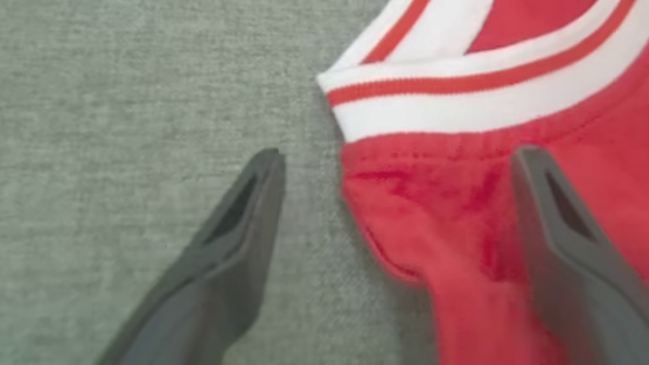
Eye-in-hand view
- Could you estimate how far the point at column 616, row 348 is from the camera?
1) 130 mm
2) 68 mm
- 2)
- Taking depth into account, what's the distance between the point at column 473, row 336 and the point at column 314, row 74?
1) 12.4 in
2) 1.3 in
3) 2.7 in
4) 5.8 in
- 3)
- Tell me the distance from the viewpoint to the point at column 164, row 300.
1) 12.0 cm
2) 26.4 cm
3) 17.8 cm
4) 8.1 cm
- 4)
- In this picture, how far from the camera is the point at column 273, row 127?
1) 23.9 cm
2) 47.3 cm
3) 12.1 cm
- 3)
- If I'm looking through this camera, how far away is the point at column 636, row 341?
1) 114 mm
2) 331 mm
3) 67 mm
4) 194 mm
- 3)
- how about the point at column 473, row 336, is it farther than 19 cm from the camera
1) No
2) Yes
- 1)
